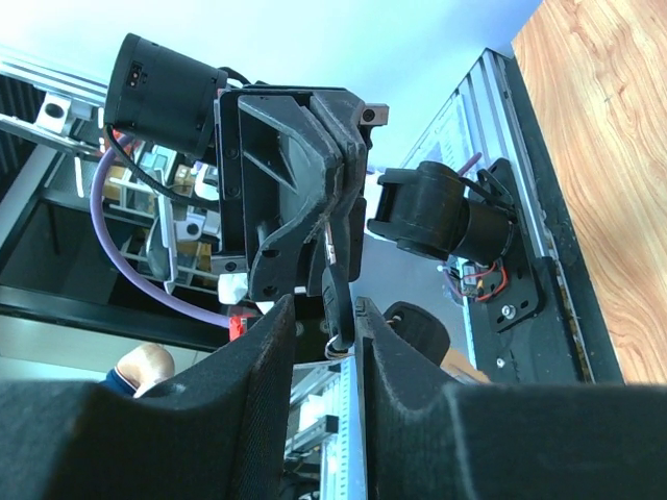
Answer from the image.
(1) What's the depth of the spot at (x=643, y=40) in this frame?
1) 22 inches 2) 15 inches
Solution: 2) 15 inches
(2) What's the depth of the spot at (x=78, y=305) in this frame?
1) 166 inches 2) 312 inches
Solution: 1) 166 inches
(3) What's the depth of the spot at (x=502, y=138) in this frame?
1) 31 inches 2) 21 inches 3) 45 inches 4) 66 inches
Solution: 2) 21 inches
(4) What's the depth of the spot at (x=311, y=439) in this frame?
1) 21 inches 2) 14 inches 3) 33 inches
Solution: 3) 33 inches
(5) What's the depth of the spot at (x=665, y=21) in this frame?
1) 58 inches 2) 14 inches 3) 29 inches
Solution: 2) 14 inches
